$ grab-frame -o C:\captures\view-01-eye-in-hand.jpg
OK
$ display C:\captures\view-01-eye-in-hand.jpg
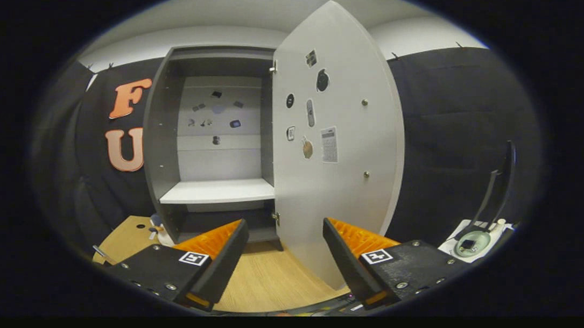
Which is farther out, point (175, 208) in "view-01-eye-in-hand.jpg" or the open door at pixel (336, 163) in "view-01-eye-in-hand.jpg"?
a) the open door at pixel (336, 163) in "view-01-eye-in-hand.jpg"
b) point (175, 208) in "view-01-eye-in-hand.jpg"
b) point (175, 208) in "view-01-eye-in-hand.jpg"
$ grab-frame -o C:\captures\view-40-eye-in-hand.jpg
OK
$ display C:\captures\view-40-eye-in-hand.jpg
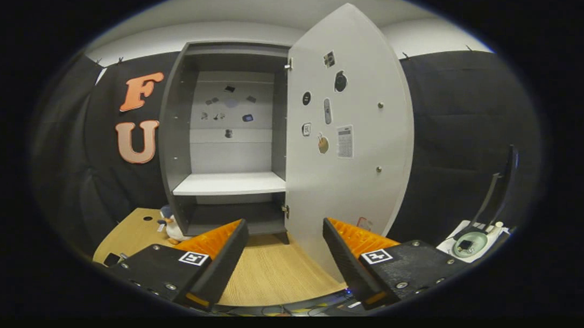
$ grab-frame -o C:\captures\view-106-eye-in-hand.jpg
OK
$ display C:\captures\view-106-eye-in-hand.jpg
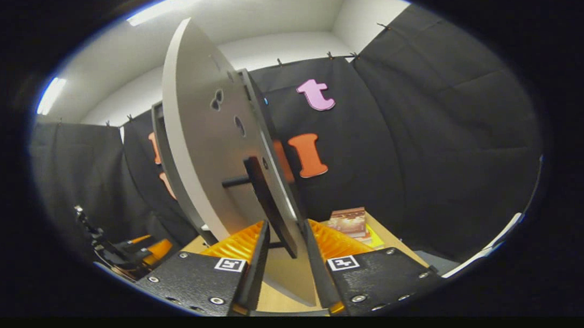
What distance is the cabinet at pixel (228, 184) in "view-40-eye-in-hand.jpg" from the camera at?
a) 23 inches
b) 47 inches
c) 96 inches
a) 23 inches
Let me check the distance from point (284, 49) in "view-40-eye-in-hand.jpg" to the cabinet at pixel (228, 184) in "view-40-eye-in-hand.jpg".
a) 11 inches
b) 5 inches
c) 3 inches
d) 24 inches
d) 24 inches
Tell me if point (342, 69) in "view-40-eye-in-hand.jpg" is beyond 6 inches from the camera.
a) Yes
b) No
a) Yes
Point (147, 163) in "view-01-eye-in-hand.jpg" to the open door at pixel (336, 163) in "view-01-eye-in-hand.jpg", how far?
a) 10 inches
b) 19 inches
b) 19 inches
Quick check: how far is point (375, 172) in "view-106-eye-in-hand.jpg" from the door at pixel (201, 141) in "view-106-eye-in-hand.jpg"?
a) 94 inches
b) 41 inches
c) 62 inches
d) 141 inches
b) 41 inches
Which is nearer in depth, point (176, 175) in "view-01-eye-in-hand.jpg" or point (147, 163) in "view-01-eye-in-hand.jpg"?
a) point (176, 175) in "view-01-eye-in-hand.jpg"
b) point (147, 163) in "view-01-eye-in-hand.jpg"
b) point (147, 163) in "view-01-eye-in-hand.jpg"
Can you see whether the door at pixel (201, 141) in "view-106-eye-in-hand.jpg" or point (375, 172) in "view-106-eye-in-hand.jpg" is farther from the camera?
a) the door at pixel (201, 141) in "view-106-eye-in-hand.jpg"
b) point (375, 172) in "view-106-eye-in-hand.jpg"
b) point (375, 172) in "view-106-eye-in-hand.jpg"
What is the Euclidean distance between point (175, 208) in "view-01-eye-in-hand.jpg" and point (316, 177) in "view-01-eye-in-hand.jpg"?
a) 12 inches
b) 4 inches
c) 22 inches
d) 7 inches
c) 22 inches
